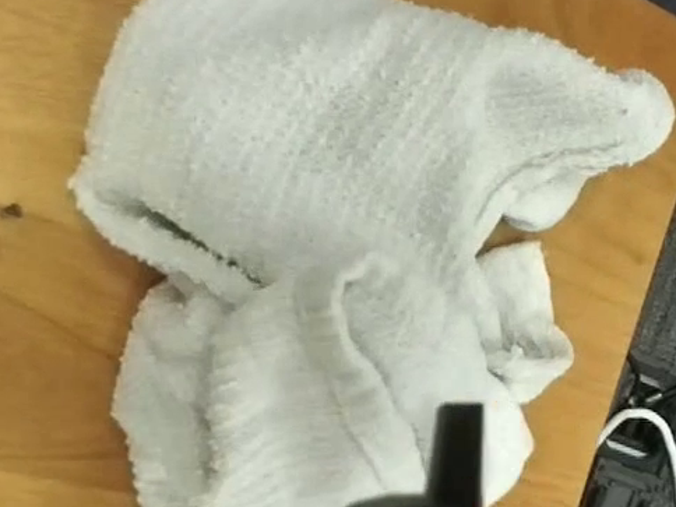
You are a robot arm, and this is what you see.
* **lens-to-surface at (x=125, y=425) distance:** 32 centimeters
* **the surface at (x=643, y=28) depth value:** 39 centimeters
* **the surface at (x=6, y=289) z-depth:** 32 centimeters
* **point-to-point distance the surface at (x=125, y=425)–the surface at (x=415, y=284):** 10 centimeters
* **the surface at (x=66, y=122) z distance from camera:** 32 centimeters
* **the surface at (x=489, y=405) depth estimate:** 30 centimeters
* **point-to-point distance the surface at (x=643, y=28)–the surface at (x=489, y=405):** 18 centimeters
